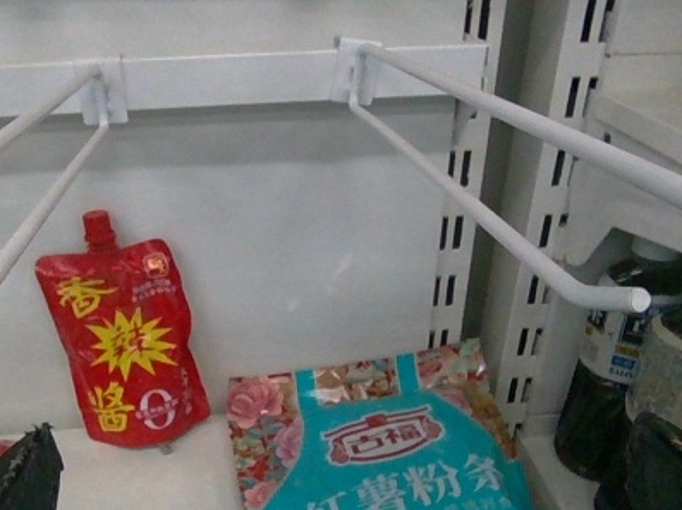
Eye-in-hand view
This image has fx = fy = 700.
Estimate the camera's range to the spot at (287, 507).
About 42.3 centimeters.
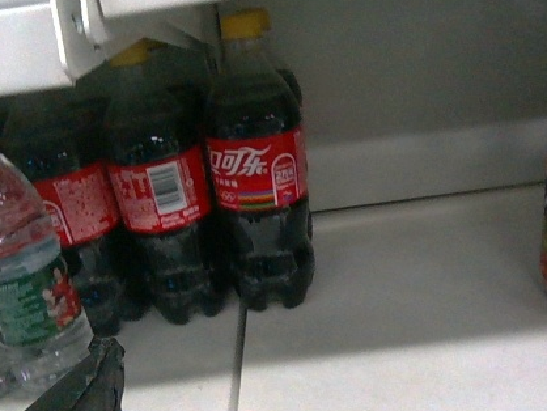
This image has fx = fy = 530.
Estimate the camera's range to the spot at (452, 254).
About 49.6 centimeters.
